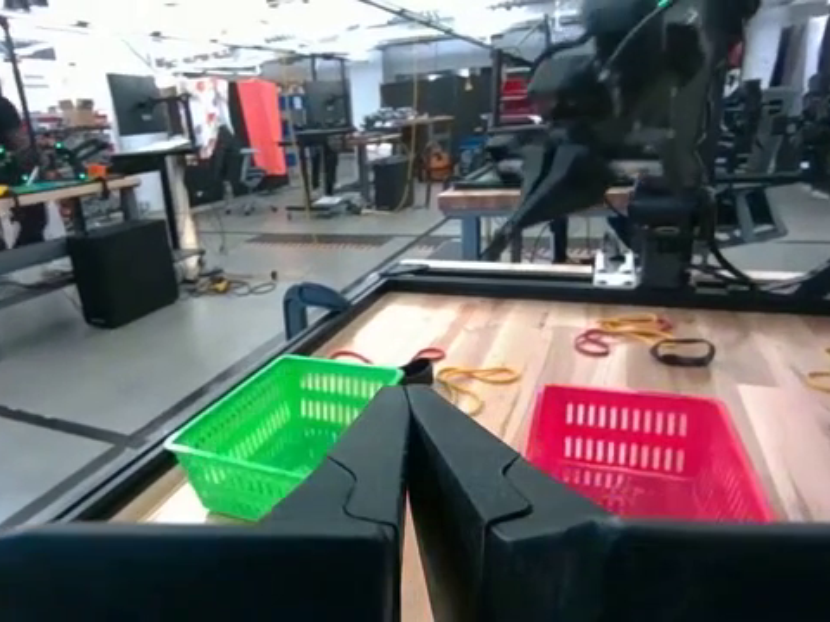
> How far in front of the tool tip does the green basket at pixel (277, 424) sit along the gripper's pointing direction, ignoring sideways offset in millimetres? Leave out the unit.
302
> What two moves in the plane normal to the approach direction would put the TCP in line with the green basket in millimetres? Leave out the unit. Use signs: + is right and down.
(-77, +183)
